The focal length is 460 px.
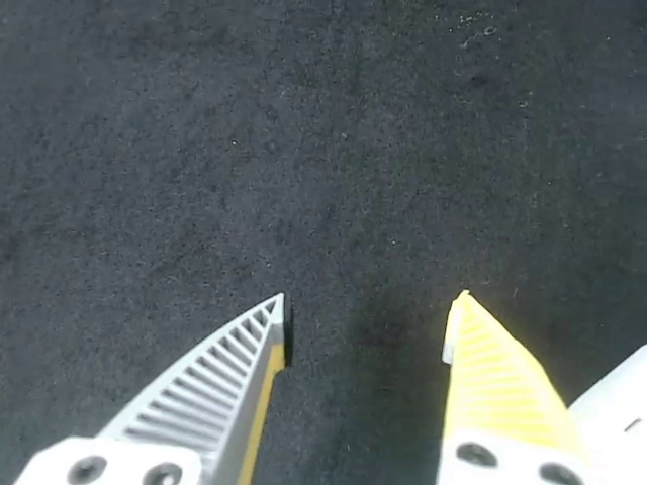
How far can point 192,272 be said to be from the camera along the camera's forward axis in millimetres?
177

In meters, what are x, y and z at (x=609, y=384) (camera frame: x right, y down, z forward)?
(0.086, 0.043, 0.133)

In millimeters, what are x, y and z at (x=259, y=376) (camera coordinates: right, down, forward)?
(-12, 31, 102)

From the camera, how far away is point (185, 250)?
0.588ft

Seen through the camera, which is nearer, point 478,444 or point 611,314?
point 478,444

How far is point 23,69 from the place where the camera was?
211mm

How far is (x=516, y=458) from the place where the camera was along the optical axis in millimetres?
69

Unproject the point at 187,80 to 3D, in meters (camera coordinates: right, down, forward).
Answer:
(-0.054, -0.067, 0.199)

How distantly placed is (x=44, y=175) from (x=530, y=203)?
19.5 centimetres

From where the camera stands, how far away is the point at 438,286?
16.6cm

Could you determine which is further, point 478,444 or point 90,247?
point 90,247

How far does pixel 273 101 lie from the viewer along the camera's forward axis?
0.192m

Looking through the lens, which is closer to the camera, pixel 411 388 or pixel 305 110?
pixel 411 388

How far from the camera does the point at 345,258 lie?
0.563 feet

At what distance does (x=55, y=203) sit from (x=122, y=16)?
0.092 m

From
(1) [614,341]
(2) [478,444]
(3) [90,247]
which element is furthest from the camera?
(3) [90,247]

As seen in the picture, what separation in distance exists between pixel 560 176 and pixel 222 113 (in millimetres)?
135

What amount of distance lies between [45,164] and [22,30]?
0.073 metres

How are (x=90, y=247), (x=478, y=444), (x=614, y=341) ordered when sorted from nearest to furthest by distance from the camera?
(x=478, y=444)
(x=614, y=341)
(x=90, y=247)

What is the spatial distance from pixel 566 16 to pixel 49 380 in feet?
0.817

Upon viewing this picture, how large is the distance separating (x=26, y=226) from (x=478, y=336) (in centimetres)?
18.0

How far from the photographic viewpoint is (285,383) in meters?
0.162

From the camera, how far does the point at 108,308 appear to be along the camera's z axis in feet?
0.579
